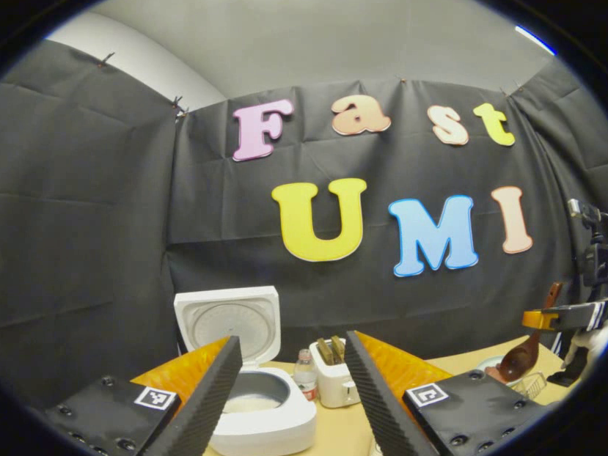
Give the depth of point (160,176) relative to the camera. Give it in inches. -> Roughly 37.0in from the viewpoint.
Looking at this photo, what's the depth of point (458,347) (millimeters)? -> Depth: 712mm.
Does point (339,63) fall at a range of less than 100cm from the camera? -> no
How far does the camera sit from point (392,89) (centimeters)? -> 86.2cm.
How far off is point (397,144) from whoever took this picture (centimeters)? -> The depth is 85.0cm.
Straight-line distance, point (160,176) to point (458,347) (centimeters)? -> roughly 160.9cm
